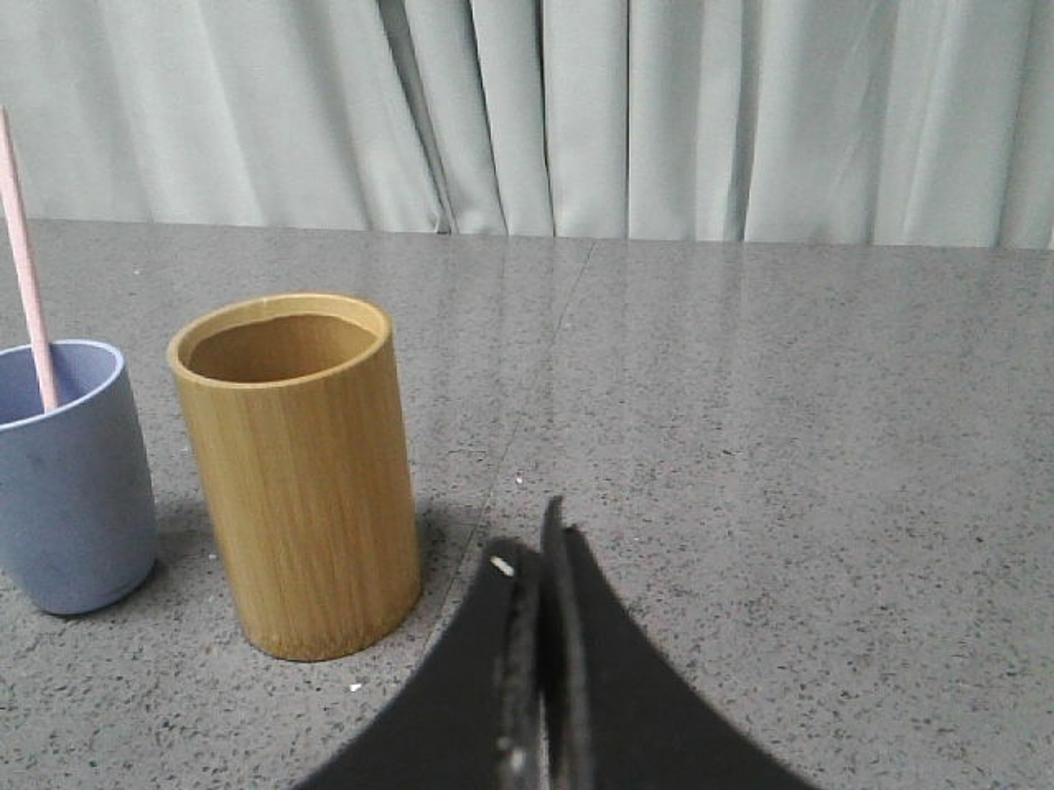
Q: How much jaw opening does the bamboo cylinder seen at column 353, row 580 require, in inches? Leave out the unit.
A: 3.0
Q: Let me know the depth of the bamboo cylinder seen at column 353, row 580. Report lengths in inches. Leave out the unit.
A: 12.6
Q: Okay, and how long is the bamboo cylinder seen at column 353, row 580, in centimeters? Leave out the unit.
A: 15.0
